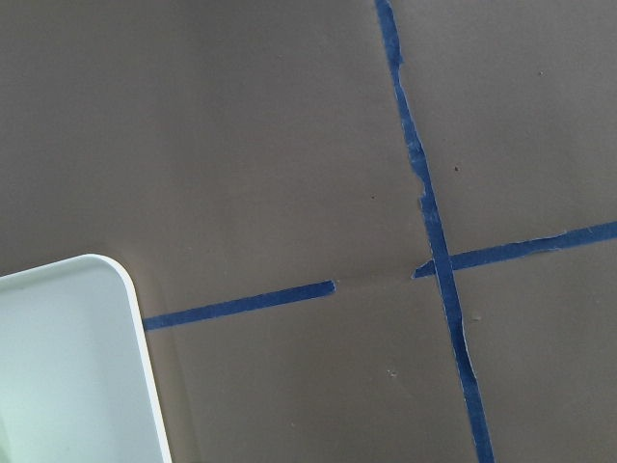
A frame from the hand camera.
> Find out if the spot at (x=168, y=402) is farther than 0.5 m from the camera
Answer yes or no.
No.
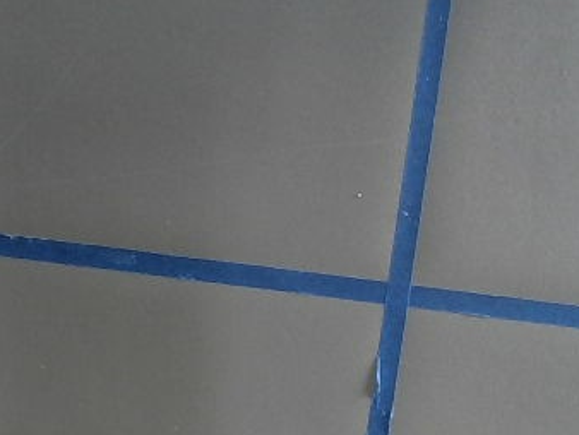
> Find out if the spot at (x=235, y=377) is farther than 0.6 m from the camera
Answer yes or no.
No.
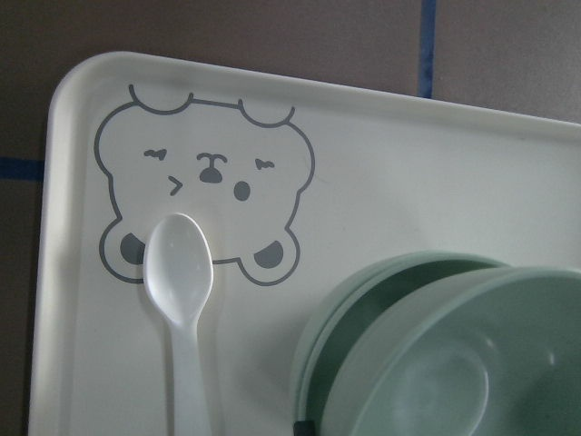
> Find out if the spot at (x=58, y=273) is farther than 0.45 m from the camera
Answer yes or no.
No.
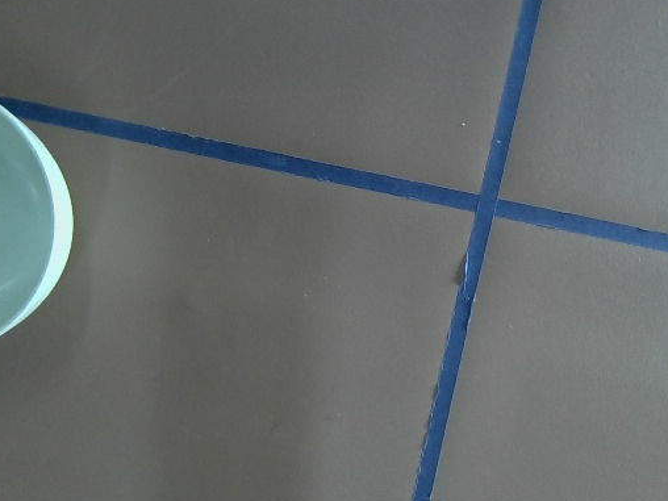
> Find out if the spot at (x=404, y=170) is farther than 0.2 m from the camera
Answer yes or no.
Yes.
